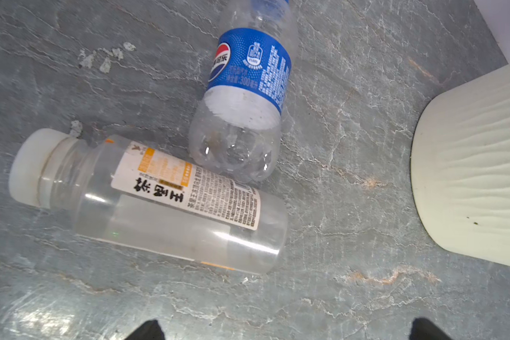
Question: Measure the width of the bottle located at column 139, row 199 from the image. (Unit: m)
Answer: About 0.054 meters.

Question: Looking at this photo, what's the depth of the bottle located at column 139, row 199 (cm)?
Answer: Its depth is about 13.3 centimeters.

